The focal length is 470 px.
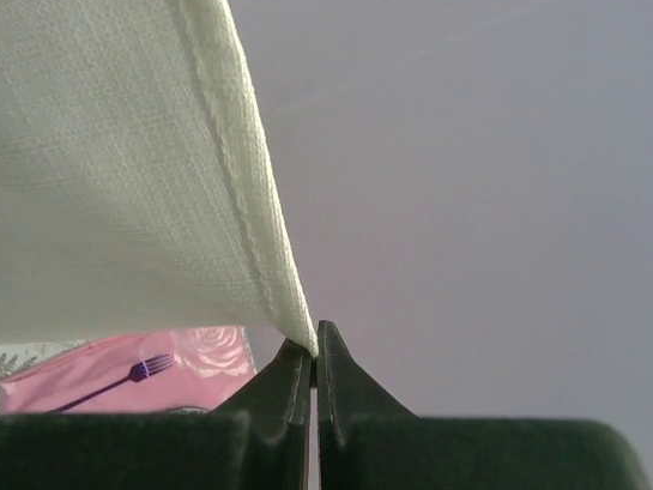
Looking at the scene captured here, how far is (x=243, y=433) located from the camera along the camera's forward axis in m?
0.037

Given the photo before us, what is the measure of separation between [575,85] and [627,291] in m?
0.260

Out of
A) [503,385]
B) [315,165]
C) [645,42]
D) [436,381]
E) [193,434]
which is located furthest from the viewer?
[315,165]

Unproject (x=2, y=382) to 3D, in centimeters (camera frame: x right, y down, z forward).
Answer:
(-34.3, 14.6, 48.3)

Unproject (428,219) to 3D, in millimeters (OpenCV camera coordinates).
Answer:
(145, -35, 675)

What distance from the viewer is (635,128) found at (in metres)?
0.562

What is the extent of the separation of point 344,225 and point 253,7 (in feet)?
1.250

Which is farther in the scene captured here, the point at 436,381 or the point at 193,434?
the point at 436,381

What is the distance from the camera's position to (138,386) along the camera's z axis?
2.040 ft

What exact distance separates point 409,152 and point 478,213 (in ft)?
0.428

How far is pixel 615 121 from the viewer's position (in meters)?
0.569

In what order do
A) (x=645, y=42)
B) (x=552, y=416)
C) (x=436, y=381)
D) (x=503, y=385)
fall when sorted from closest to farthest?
(x=645, y=42) < (x=552, y=416) < (x=503, y=385) < (x=436, y=381)

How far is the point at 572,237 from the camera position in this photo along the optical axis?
59.8 centimetres

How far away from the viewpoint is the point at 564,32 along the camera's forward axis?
58.3cm

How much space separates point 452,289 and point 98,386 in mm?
487

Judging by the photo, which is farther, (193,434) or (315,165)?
(315,165)

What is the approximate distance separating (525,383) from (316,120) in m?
0.489

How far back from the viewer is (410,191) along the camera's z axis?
0.683 metres

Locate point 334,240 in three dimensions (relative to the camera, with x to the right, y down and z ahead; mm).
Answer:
(13, -7, 748)

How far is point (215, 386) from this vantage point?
72.9 centimetres

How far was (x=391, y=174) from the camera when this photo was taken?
0.694 meters

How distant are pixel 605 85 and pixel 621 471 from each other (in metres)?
0.656

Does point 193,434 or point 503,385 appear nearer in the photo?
point 193,434
